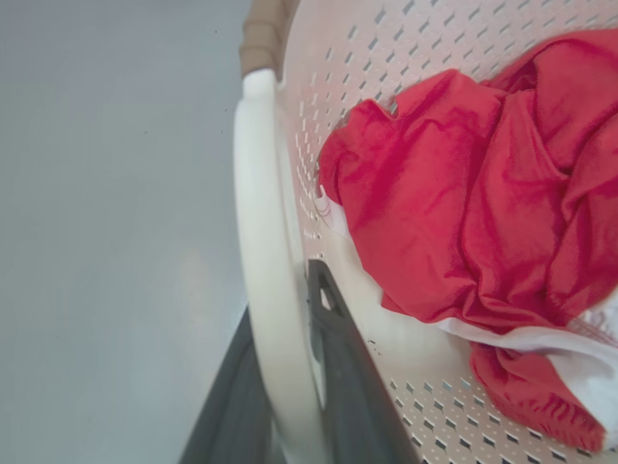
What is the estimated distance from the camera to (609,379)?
124mm

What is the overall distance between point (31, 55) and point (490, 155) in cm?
60.1

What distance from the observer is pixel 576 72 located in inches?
6.07

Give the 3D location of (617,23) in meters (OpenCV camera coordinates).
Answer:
(0.161, -0.109, 0.153)

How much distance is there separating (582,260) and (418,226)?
0.079m

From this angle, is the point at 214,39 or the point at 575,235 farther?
the point at 214,39

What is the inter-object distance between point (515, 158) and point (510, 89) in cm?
4.5

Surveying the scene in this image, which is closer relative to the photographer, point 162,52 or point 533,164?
point 533,164

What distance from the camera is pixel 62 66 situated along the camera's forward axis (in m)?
0.419

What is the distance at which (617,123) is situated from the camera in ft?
0.464

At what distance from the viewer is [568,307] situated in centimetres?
15.6

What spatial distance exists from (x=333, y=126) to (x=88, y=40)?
462 millimetres

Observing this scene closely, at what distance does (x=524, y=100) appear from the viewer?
0.535 feet

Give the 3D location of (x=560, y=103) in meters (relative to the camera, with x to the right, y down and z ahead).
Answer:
(0.129, -0.066, 0.157)

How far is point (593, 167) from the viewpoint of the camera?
0.145 m

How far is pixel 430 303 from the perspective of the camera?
184 mm
